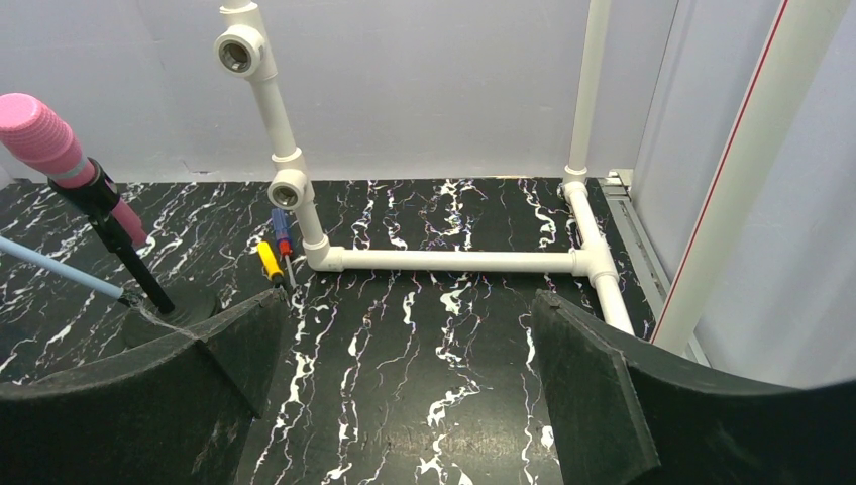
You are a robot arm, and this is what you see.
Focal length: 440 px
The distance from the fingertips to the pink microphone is 369 millimeters.
